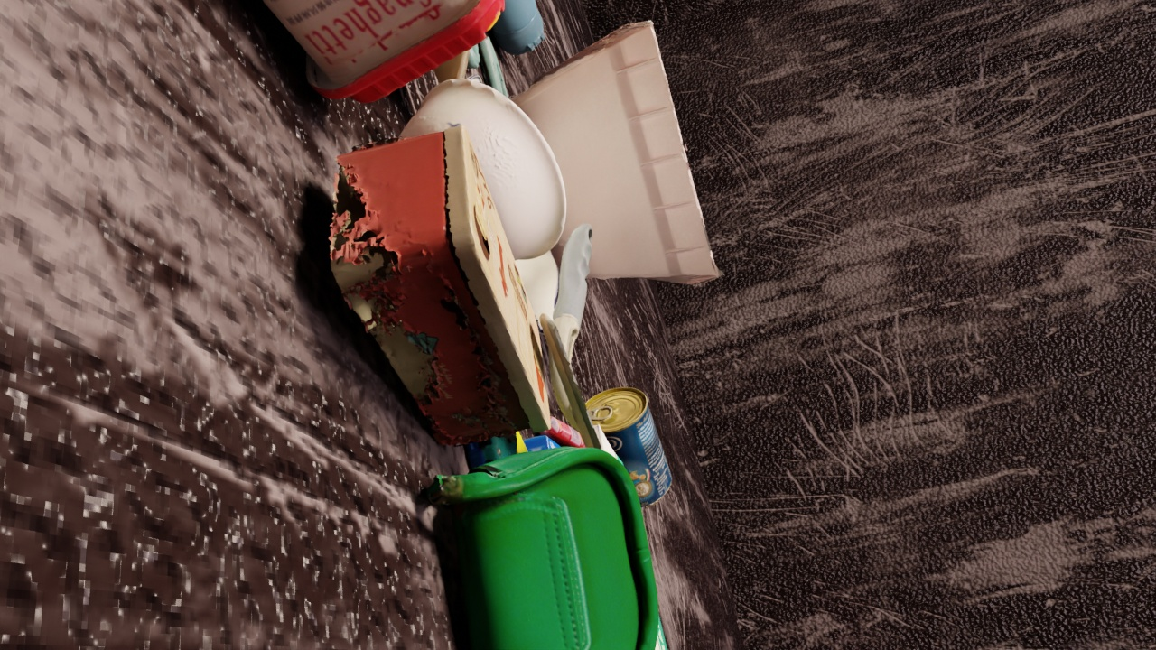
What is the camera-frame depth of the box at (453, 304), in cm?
42.7
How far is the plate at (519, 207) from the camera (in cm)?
65.2
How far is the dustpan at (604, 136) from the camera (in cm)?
79.7
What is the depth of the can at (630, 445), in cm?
88.5
